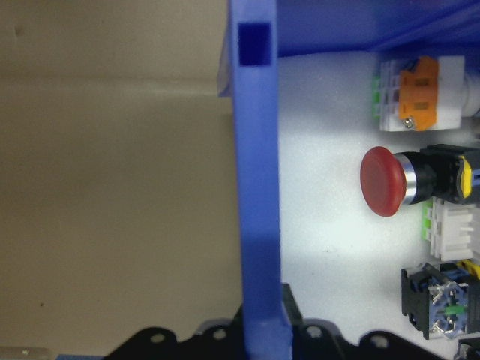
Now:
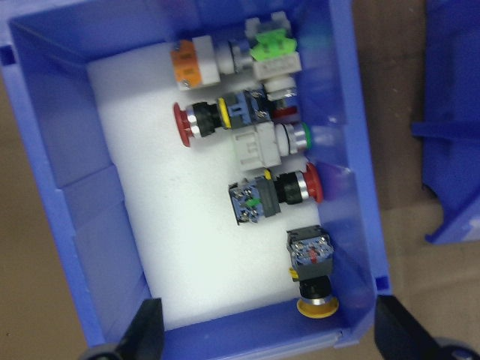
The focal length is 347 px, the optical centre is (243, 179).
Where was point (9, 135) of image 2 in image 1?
[109, 64]
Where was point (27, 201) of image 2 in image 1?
[108, 149]
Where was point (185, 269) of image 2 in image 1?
hidden
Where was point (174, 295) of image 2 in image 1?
hidden
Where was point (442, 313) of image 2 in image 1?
out of view
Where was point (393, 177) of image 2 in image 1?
out of view
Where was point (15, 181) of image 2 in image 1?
[101, 122]
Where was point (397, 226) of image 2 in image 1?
out of view
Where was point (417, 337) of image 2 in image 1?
on the gripper
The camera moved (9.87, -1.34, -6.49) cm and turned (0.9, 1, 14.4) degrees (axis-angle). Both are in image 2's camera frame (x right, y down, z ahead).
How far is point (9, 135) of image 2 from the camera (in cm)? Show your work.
In image 1: (109, 64)
Lens distortion: small
With the camera's turn undone = (109, 64) rotated by (-0.9, -1, -14.4) degrees = (79, 107)
Shift in x = 79 - 9 = 70 px
Pixels from centre = 79 - 243 = -164 px
Depth = (focal length · move right - pixels from centre · move ahead) / shift = (347 · 9.87 - (-164) · (-6.49)) / 70 = (3424.89 - 1064.36) / 70 = 2360.53 / 70 = 33.7 cm
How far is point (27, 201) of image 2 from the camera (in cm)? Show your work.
In image 1: (108, 149)
Lens distortion: small
With the camera's turn undone = (108, 149) rotated by (-0.9, -1, -14.4) degrees = (99, 190)
Shift in x = 99 - 27 = 72 px
Pixels from centre = 99 - 243 = -144 px
Depth = (focal length · move right - pixels from centre · move ahead) / shift = (347 · 9.87 - (-144) · (-6.49)) / 72 = (3424.89 - 934.56) / 72 = 2490.33 / 72 = 34.6 cm
